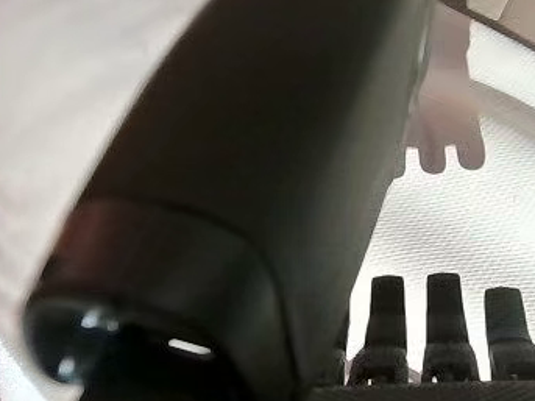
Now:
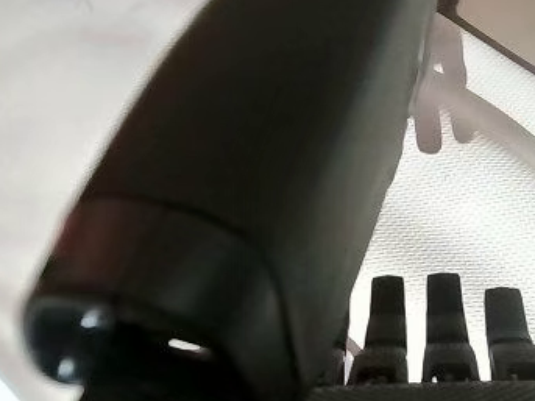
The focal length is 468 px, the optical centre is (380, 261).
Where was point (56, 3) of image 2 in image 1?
[109, 48]
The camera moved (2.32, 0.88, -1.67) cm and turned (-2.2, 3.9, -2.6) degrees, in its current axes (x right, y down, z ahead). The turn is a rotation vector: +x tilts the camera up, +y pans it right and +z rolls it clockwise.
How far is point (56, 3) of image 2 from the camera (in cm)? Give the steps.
In image 1: (109, 48)
Lens distortion: small
With the camera's turn undone = (109, 48) rotated by (2.2, -3.9, 2.6) degrees = (70, 2)
Disparity in x = 70 - 56 = 14 px
Pixels from centre = 70 - 380 = -310 px
Depth = (focal length * move right - pixels from centre * move ahead) / disparity = (468 * 2.32 - (-310) * (-1.67)) / 14 = (1085.76 - 517.7) / 14 = 568.06 / 14 = 40.6 cm
